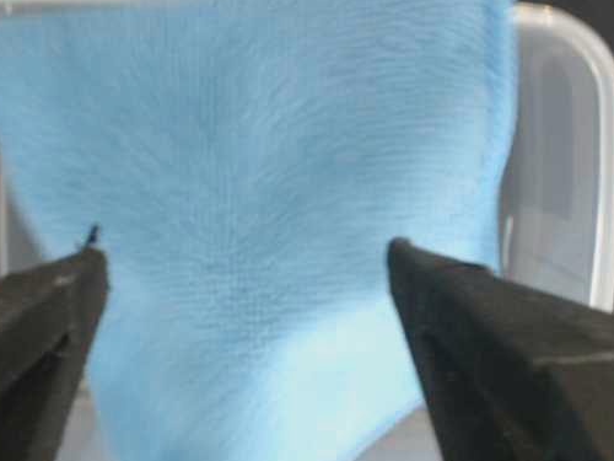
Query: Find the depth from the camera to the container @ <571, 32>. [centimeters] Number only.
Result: 24.2
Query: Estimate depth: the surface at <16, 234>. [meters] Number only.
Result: 0.289
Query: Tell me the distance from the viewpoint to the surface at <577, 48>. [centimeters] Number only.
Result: 24.6
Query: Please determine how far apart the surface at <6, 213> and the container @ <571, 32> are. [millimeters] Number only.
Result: 206
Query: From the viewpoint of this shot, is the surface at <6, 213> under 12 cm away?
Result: no
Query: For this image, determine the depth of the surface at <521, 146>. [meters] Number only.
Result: 0.301
